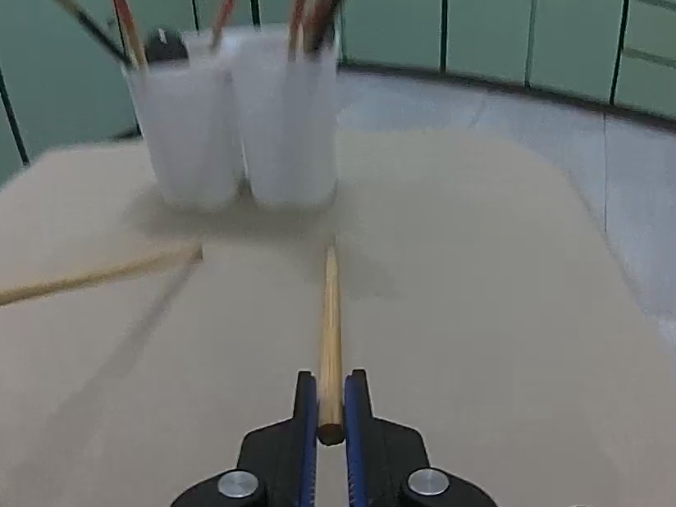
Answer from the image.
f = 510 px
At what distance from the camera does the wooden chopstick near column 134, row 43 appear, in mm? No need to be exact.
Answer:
290 millimeters
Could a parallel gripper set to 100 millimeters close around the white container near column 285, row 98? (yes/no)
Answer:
yes
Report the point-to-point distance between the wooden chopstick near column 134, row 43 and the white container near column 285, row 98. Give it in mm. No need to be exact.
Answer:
108 millimeters
